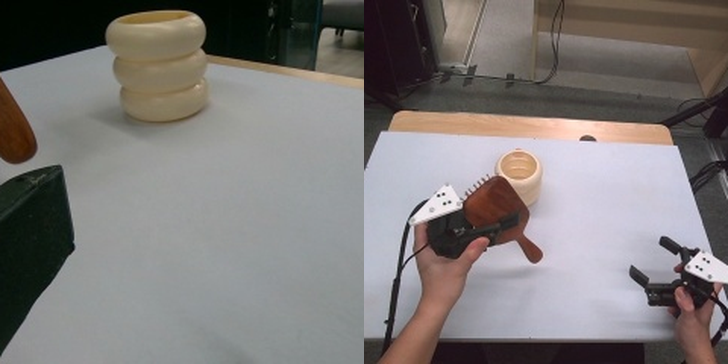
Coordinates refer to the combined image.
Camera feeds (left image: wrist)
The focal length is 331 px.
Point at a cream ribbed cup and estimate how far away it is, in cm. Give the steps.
Pixel: (160, 64)
Endpoints: (112, 68), (206, 64)
Size in the image = sqrt((206 - 112)^2 + (68 - 64)^2) = 94 px
Physical size: about 9.8 cm
Depth = focal length * physical size / size in the image = 331 * 9.8 / 94 = 34.5 cm
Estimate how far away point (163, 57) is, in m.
0.318
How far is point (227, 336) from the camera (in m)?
0.158
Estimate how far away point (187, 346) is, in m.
0.155
